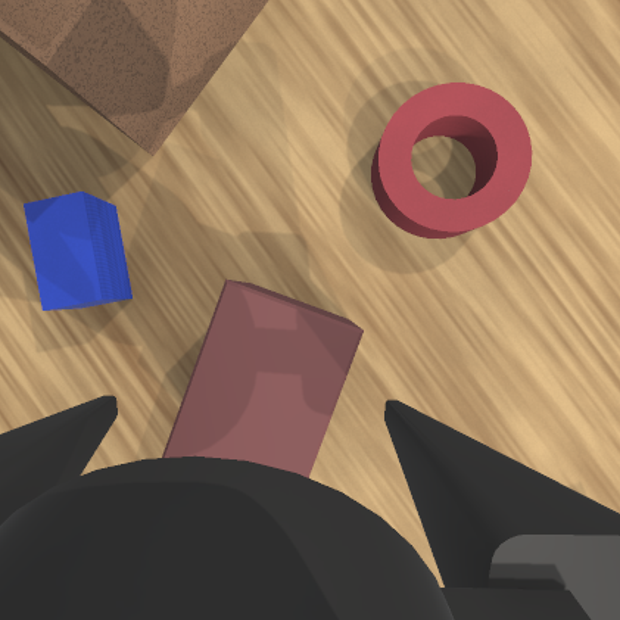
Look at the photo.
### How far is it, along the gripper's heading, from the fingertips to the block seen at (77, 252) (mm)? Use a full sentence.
Along the gripper's pointing direction, the block seen at (77, 252) lies ahead of the fingertips by 41 millimeters.

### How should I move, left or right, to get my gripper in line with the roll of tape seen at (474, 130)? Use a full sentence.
With respect to the fingers, the roll of tape seen at (474, 130) is located on the right.

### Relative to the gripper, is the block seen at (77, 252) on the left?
Yes.

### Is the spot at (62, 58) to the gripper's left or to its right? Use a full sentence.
Compared with the jaws, the spot at (62, 58) is off to the left.

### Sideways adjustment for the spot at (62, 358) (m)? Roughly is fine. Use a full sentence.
Lining my fingers up with the spot at (62, 358) takes a sideways move of 0.09 meters left.

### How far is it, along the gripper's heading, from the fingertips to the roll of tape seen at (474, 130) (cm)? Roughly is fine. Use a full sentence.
The roll of tape seen at (474, 130) lies ahead of the gripper tips, along the gripper axis, by 5 centimeters.

